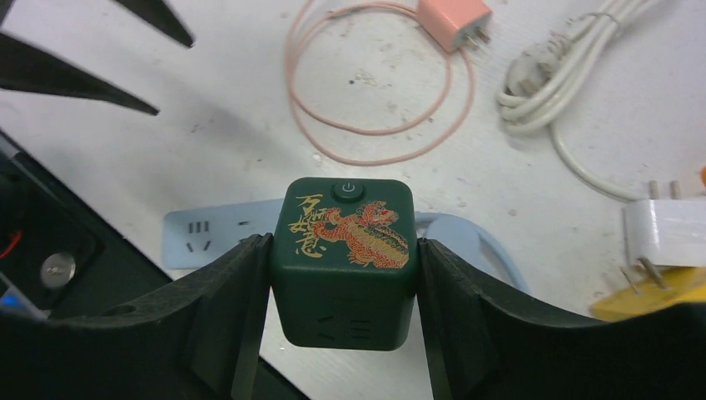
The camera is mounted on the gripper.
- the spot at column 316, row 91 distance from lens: 306 millimeters
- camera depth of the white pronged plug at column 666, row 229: 223 millimeters
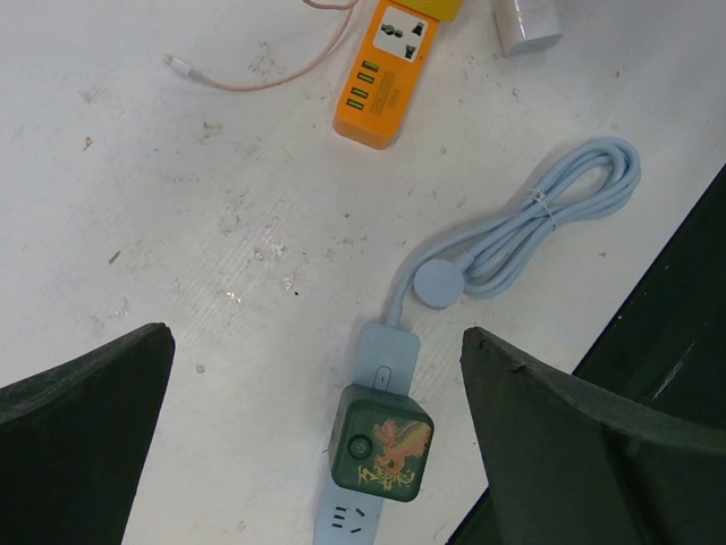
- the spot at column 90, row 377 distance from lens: 96 millimeters
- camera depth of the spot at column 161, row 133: 379 millimeters
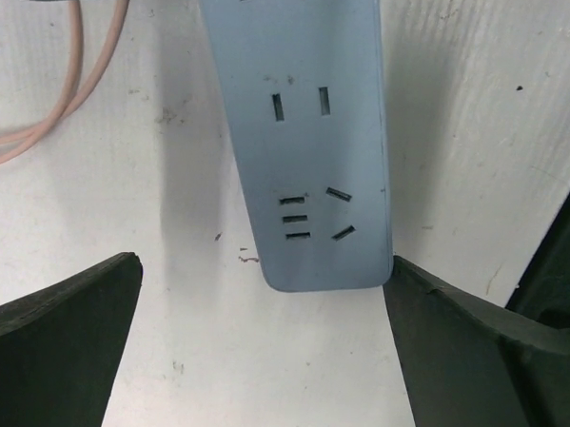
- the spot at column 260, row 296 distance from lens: 183 millimeters
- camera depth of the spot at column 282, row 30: 103 millimeters
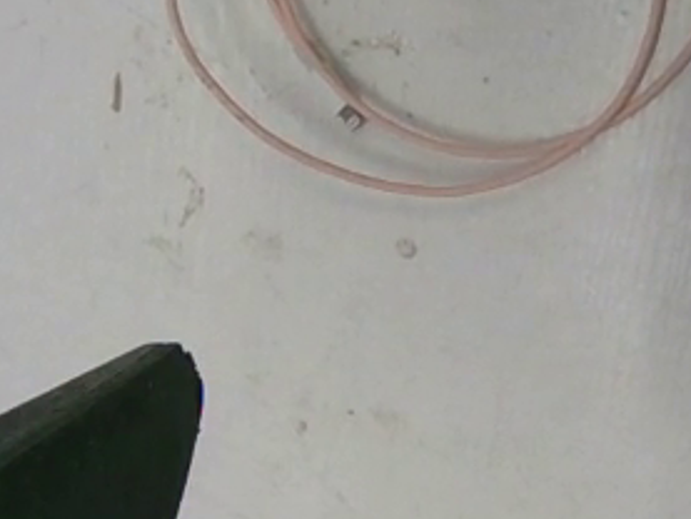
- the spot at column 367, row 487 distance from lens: 364 millimeters
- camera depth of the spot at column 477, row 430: 338 millimeters
